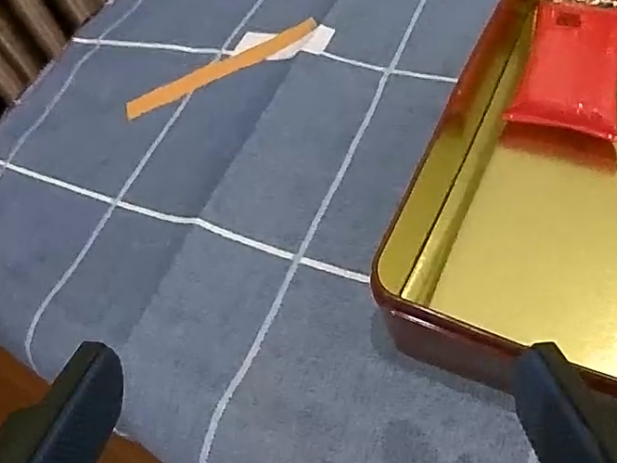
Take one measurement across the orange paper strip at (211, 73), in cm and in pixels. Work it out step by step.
Actual size ≈ 13.7 cm
Opposite edges: (127, 112), (315, 26)
Size in the image = sqrt((315 - 127)^2 + (112 - 26)^2) = 207 px
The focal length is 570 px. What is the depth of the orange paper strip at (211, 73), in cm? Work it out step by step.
Depth = focal length * actual size / size in the image = 570 * 13.7 / 207 = 37.7 cm
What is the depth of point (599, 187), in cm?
24.3
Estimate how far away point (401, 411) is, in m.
0.21
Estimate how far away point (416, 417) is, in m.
0.21
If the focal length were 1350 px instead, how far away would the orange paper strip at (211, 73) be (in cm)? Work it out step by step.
Depth = focal length * actual size / size in the image = 1350 * 13.7 / 207 = 89.3 cm
